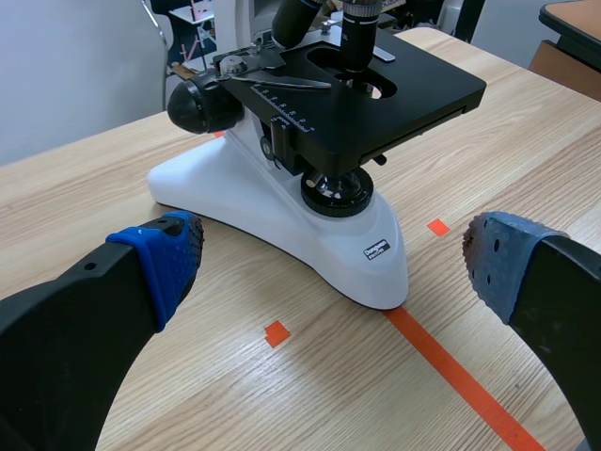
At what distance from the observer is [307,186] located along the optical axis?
326 millimetres

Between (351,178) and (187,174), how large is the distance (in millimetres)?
180

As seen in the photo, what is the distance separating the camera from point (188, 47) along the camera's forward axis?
123.9cm

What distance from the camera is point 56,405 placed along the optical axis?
0.07 meters

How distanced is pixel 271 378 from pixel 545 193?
1.300 feet

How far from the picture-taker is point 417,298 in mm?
351

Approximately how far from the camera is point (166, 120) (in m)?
0.54

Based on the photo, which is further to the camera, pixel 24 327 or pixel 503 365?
pixel 503 365

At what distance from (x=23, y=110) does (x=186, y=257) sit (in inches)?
52.99

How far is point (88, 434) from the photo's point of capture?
0.253ft

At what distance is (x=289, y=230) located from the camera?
1.127ft

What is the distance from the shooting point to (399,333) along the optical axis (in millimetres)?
327

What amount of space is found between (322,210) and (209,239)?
0.466 ft

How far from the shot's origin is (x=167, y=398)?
0.29 m

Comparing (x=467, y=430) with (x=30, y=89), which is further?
(x=30, y=89)

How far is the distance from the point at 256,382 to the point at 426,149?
1.232 ft

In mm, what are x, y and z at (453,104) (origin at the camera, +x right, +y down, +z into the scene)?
(99, -78, 237)

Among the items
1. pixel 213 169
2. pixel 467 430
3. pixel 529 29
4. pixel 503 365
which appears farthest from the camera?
pixel 529 29

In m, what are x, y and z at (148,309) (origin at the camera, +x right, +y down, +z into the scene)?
(-0.040, 0.022, 0.097)

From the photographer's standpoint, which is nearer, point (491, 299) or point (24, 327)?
point (24, 327)

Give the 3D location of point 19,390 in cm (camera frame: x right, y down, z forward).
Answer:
(-4.6, 2.7, 6.0)

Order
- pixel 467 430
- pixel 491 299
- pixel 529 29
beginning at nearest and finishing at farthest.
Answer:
pixel 491 299 → pixel 467 430 → pixel 529 29

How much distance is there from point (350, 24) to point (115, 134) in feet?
1.33
